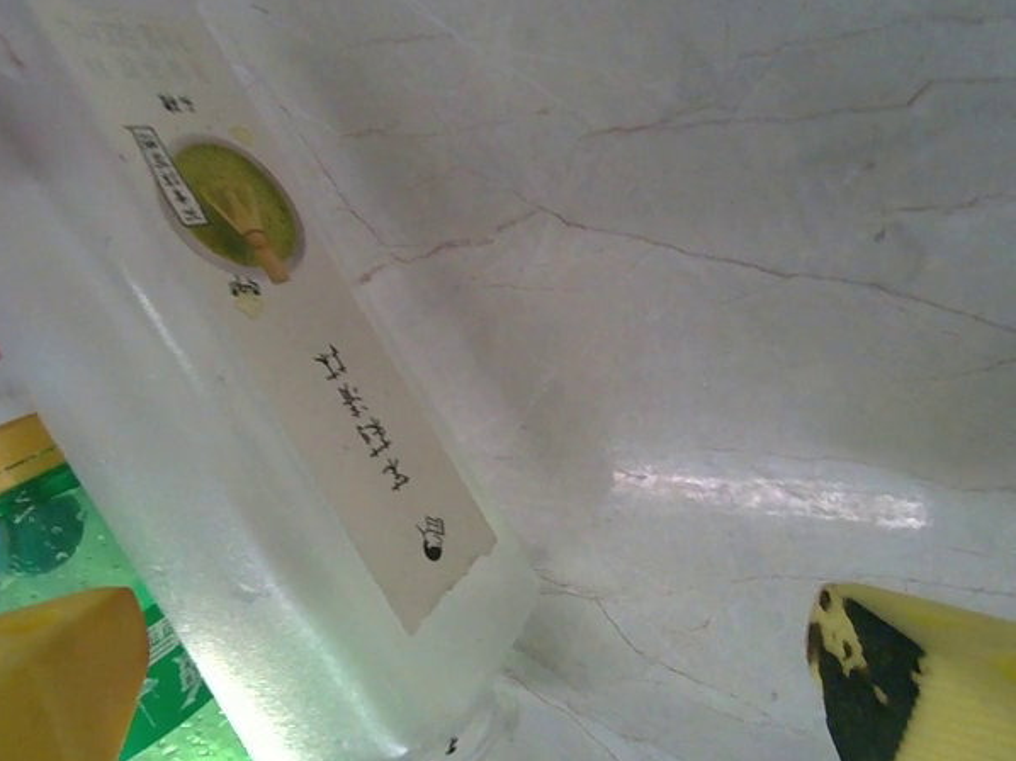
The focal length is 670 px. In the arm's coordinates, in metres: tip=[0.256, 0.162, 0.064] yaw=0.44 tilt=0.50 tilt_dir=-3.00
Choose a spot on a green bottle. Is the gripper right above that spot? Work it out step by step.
Green bottle: at (167, 707)
Spot straight below the gripper: (594, 463)
Error right in the image ≈ -0.101 m
Error up in the image ≈ -0.076 m
Image right, in the arm's axes = (cos(yaw), sin(yaw)) = (cos(0.44), sin(0.44)) = (0.905, 0.426)
Image up, in the arm's axes = (-sin(yaw), cos(yaw)) = (-0.426, 0.905)
Move = error right · image right + error up · image up = -0.101 · (0.905, 0.426) + (-0.076) · (-0.426, 0.905) = (-0.059, -0.112) m
Target = tip + move = (0.256, 0.162) + (-0.059, -0.112) = (0.197, 0.050) m
Distance to move = √((-0.059)² + (-0.112)²) = 0.127 m
Lined up (within 0.02 m)? 0.127 ≥ 0.02, so no
